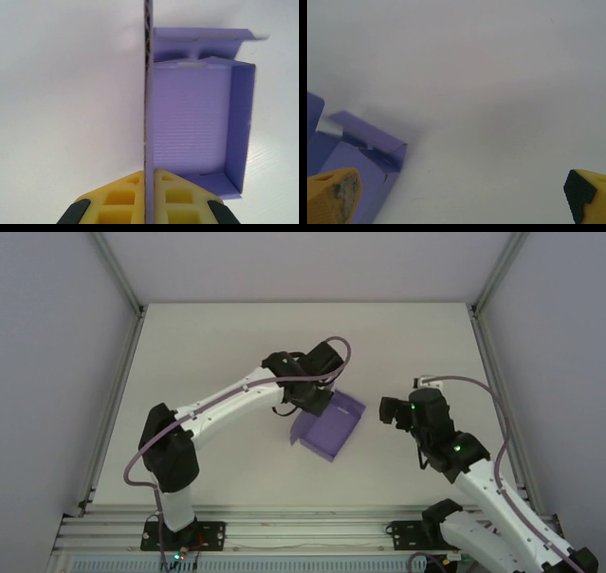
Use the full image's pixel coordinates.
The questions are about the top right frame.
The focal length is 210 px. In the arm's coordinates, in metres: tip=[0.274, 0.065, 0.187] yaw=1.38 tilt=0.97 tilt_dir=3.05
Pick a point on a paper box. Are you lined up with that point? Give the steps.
Paper box: pixel (376, 138)
Where the gripper would land if it went straight down: (485, 203)
Gap right in the image ≈ -0.136 m
Gap up in the image ≈ 0.077 m
Image right, in the arm's axes = (cos(yaw), sin(yaw)) = (cos(1.38), sin(1.38)) = (0.190, 0.982)
Image up, in the arm's axes = (-sin(yaw), cos(yaw)) = (-0.982, 0.190)
Move = gap right * image right + gap up * image up = -0.136 * (0.190, 0.982) + 0.077 * (-0.982, 0.190) = (-0.101, -0.119) m
Goal = tip + move = (0.274, 0.065) + (-0.101, -0.119) = (0.173, -0.054) m
Length of the move = sqrt((-0.101)^2 + (-0.119)^2) = 0.156 m
Lined up (within 0.02 m)? 0.156 >= 0.02, so no
